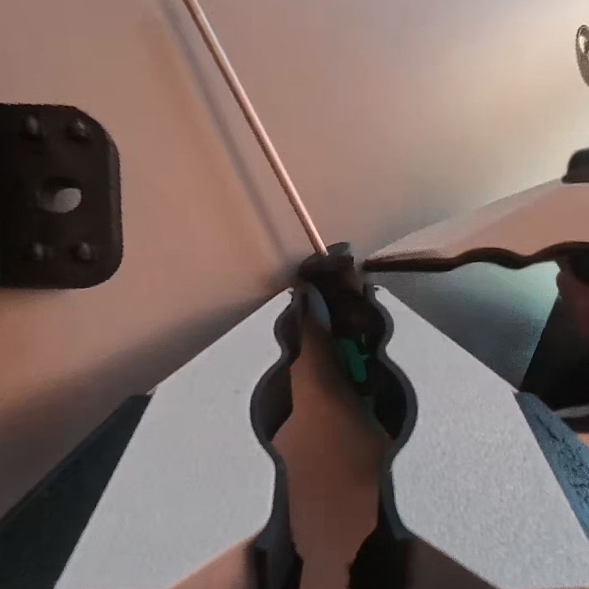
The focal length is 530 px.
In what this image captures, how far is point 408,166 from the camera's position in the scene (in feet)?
0.659

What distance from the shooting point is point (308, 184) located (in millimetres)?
167

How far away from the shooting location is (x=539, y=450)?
78 mm

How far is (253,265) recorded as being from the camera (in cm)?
15.2

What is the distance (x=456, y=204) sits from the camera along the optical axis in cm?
22.0

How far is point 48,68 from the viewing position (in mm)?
123

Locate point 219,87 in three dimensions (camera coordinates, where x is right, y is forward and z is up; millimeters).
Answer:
(-19, 150, 54)

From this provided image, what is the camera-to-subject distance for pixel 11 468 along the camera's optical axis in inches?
4.31

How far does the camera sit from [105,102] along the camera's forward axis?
0.130 m

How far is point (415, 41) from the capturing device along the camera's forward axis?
21.0cm

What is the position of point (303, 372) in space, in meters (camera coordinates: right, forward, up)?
(0.004, 0.160, -0.025)
